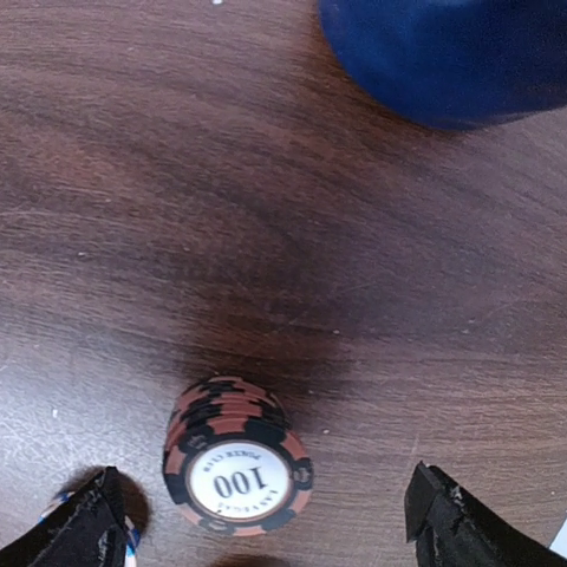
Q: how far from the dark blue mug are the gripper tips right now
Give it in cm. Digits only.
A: 10.9
